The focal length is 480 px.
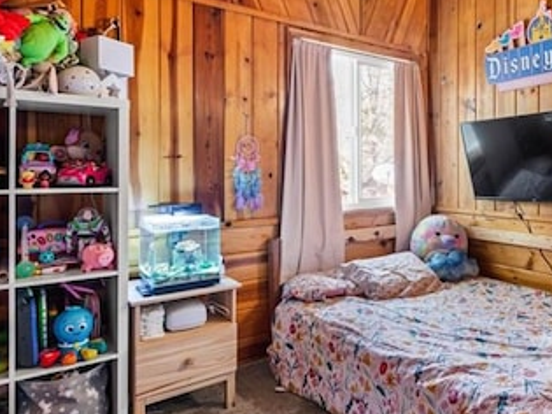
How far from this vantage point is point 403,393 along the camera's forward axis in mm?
1897

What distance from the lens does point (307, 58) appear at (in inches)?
123

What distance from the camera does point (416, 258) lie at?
10.4 feet

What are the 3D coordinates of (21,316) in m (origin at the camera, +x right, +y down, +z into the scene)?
(-0.96, 0.43, 2.22)

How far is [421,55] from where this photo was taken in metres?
3.68

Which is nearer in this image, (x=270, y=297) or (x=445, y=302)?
(x=445, y=302)

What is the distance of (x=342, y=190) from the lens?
345cm

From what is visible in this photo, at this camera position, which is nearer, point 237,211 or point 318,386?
point 318,386

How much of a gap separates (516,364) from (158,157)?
2.09 metres

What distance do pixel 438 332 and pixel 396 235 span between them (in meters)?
1.40

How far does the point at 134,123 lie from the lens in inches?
108

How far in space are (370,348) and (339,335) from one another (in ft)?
0.81

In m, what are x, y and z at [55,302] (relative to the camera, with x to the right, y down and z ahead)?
(-0.92, 0.41, 2.42)

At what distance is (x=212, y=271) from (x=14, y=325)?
81 centimetres

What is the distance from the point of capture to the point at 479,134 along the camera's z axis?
3.08m

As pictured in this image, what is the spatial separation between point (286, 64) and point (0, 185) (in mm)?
1681

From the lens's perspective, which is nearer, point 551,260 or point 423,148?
point 551,260

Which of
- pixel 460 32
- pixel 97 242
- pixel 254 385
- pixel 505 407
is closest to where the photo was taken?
pixel 505 407

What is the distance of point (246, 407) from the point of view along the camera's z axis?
2.59 meters

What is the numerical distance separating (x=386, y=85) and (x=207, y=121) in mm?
1464

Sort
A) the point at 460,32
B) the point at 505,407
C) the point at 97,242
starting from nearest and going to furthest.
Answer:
1. the point at 505,407
2. the point at 97,242
3. the point at 460,32

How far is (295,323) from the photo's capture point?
2717 mm

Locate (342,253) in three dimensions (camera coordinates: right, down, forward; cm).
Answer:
(48, 32, 331)
